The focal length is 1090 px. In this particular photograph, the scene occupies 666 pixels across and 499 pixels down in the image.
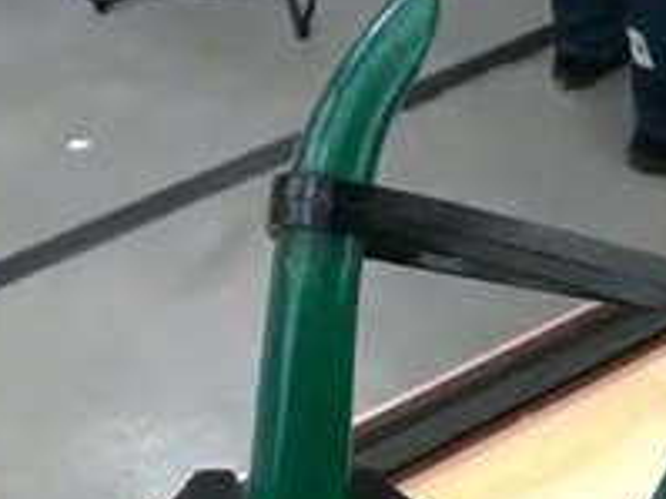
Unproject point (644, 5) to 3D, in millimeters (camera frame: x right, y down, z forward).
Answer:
(475, -378, 1807)

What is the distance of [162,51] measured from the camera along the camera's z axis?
95.38 inches

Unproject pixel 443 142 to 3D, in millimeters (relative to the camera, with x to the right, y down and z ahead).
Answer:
(196, -197, 2098)

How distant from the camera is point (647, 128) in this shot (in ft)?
6.38

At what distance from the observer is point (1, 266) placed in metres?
1.90

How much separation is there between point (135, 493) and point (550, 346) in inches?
45.17

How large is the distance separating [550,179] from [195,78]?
790mm

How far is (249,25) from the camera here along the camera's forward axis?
2.49 m

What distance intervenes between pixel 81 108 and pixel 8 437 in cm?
89.1

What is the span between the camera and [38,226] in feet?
6.49

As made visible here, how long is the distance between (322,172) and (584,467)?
1.148 ft

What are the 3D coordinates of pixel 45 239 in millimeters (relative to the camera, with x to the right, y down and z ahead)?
(-530, -19, 1943)

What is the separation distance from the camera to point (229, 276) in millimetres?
1848

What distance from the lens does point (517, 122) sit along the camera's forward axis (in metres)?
2.14

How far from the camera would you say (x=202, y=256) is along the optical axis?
1.89m

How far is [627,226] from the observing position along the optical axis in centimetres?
189.0
